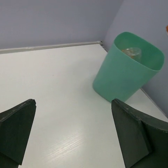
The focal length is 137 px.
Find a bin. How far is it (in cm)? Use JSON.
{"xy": [120, 80], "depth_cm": 54.8}
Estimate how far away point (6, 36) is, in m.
0.63
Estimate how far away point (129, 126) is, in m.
0.10
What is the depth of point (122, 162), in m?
0.50
